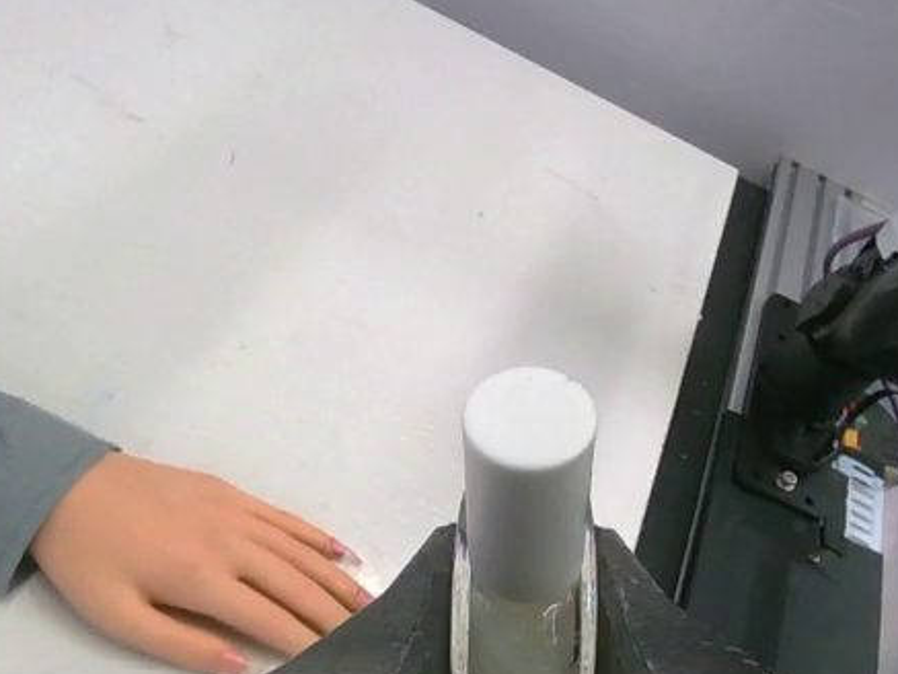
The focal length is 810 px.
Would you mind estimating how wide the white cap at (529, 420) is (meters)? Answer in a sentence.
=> The white cap at (529, 420) has a width of 0.014 m.
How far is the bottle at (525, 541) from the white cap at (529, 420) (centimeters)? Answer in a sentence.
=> A straight line from the bottle at (525, 541) to the white cap at (529, 420) would be 1.6 cm long.
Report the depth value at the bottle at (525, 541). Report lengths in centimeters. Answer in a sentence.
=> The camera is separated from the bottle at (525, 541) by 9.6 cm.
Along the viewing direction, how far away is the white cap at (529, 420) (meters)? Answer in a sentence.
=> Looking through the camera, the white cap at (529, 420) is about 0.089 m away.
